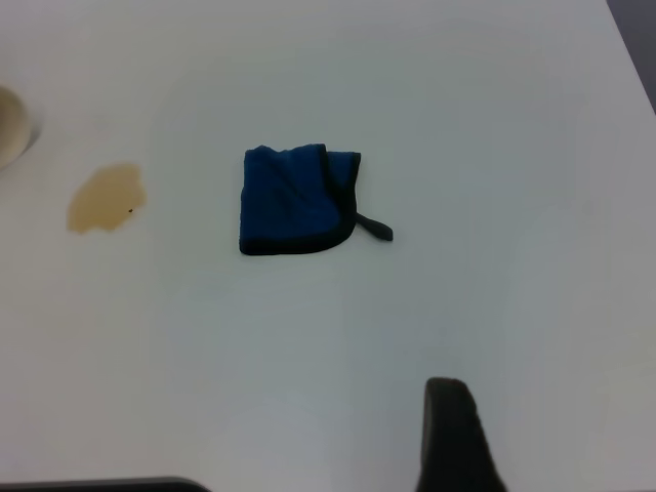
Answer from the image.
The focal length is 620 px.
At what distance from the camera does the stain at (106,198) appear?
[A] 115.5 cm
[B] 31.0 cm
[C] 16.1 cm
[D] 59.9 cm
[D]
How far is the rag at (297,200) from me, looking through this camera?
[A] 81.6 cm
[B] 57.8 cm
[B]
Tell me how wide the stain at (106,198) is.
[A] 4.0 cm
[B] 23.9 cm
[C] 13.1 cm
[D] 7.2 cm
[D]
